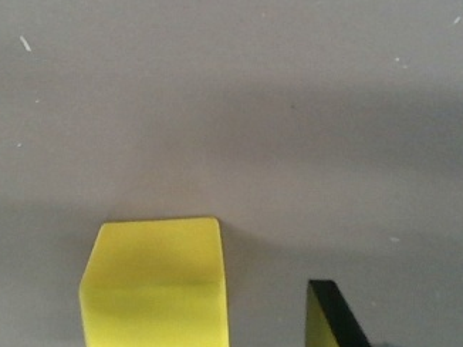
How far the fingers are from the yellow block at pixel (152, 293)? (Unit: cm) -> 2.2 cm
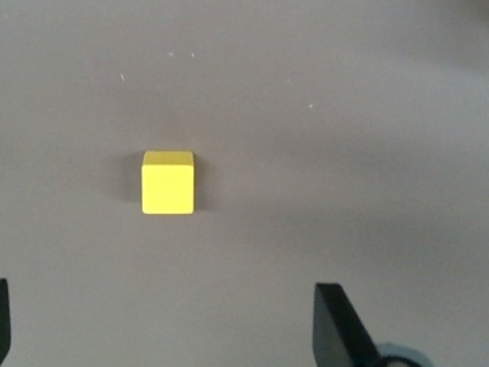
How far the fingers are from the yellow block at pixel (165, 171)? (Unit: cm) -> 33.5 cm
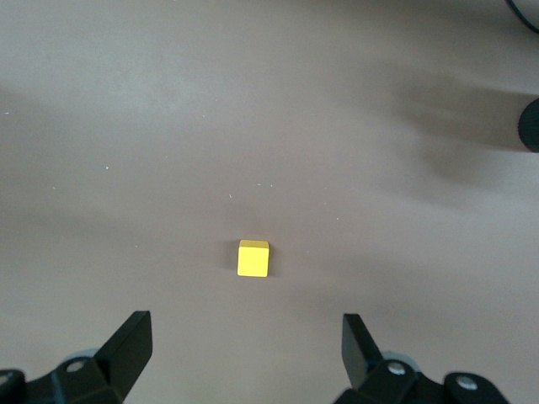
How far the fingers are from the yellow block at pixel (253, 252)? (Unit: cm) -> 37.5 cm
